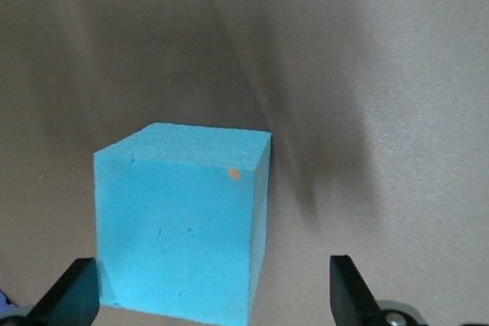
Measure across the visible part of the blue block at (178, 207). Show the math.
Physical span ~ 7.8 cm
Edge pixels: (170, 316), (185, 125)
Apparent span = sqrt((185 - 170)**2 + (316 - 125)**2) = 192 px
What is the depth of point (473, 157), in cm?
17.0
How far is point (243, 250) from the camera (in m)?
0.130
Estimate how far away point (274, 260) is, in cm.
19.5
